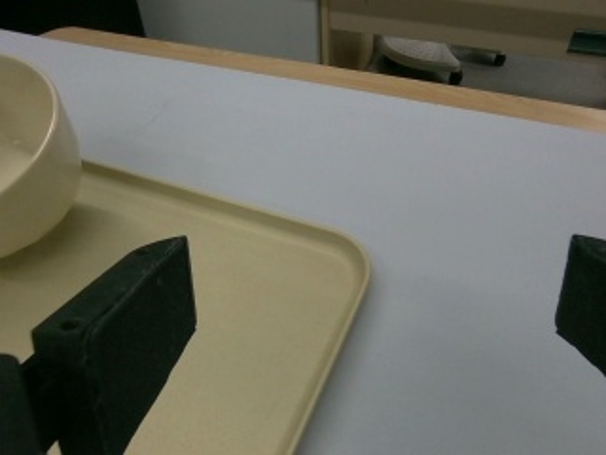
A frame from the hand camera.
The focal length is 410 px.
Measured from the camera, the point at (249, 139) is 35.9 cm away.
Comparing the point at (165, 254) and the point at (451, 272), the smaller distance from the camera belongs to the point at (165, 254).
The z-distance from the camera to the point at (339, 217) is 28.0 cm.
